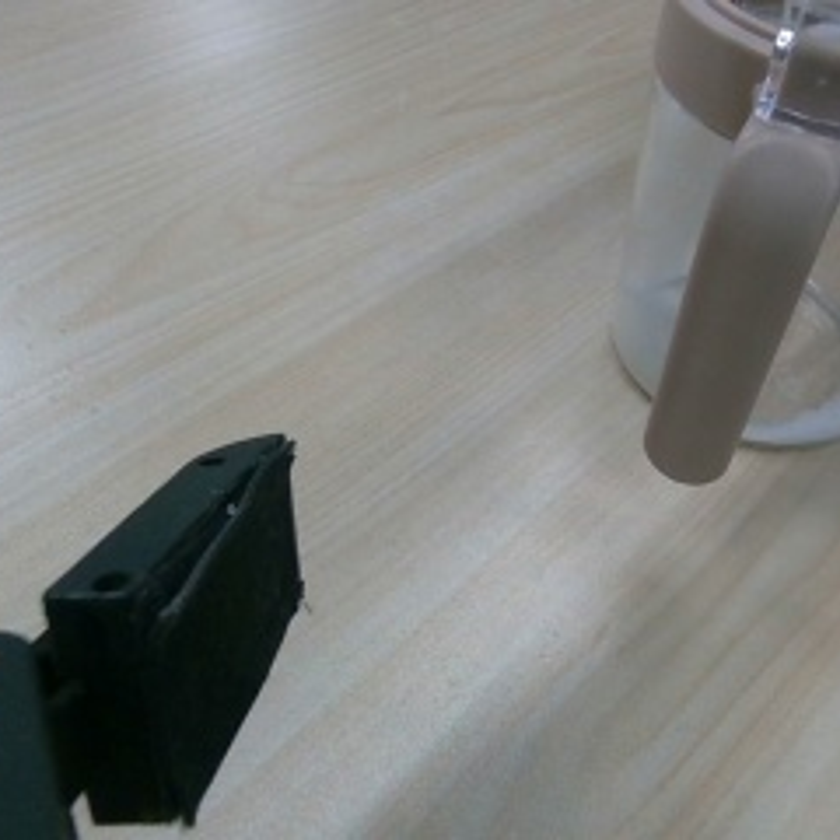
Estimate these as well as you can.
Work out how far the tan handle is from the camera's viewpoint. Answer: 11 centimeters
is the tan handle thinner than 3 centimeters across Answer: yep
